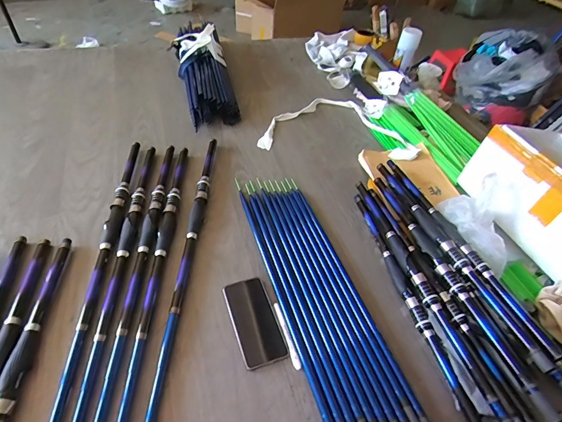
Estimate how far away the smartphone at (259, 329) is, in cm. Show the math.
Edge pixels: (241, 280), (268, 364)
True span parallel to the image plane ≈ 15.6 cm
Span in the image = √((268 − 241)² + (364 − 280)²) = 88 px
Focal length ≈ 360 px
Distance from the camera = focal length × true span ÷ span in the image = 360 × 15.6 ÷ 88 = 63.8 cm
